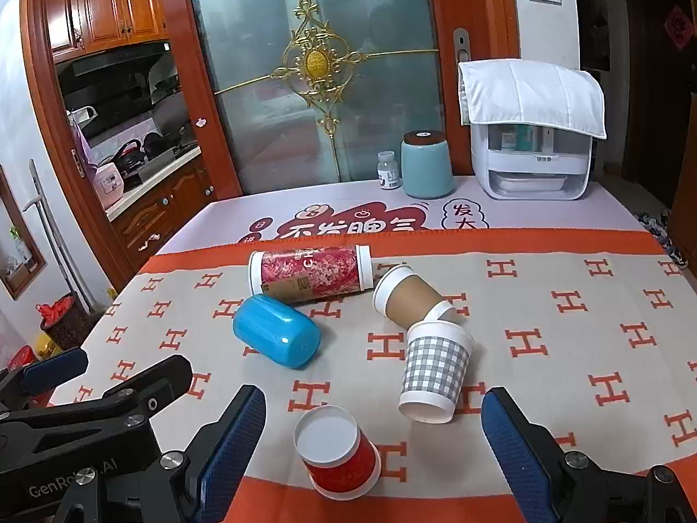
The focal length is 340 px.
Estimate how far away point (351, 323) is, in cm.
45.4
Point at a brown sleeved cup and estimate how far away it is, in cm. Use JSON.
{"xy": [412, 298], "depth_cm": 38.9}
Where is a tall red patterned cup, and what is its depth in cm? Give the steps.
Location: (310, 274)
Edge pixels: (250, 280), (371, 270)
Apparent span = sqrt((371 - 250)**2 + (280 - 270)**2) = 121 px
Physical span ~ 17.1 cm
Depth = focal length * physical span / apparent span = 340 * 17.1 / 121 = 48.0 cm
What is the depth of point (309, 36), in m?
0.618
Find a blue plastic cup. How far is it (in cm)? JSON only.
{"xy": [276, 324], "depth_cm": 39.1}
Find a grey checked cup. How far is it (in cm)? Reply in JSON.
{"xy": [434, 371], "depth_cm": 30.7}
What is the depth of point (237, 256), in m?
0.641
